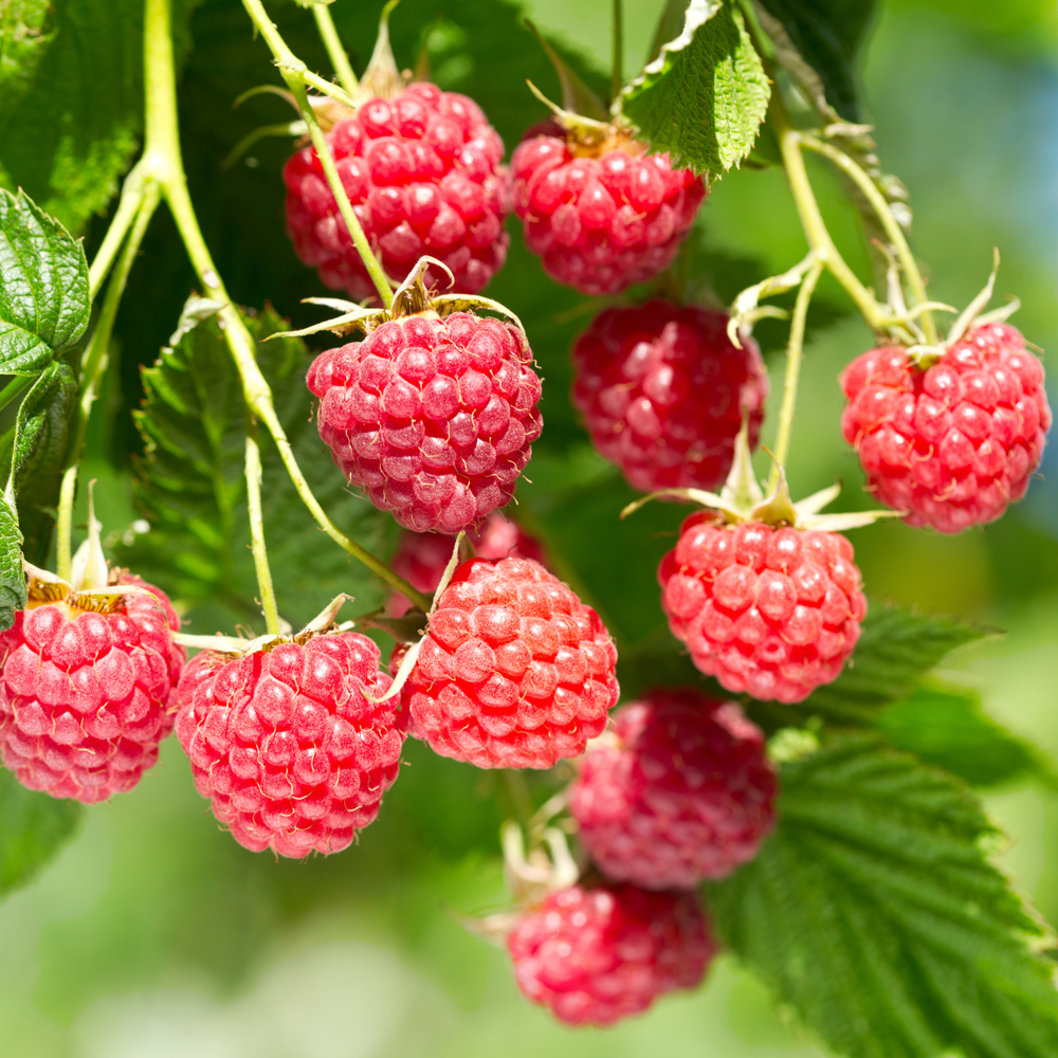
distance camera to the raspberry at <431, 416>: 5.4 inches
the spot at pixel <176, 439> depth from viewpoint: 6.5 inches
depth reading for the spot at pixel <176, 685>: 5.9 inches
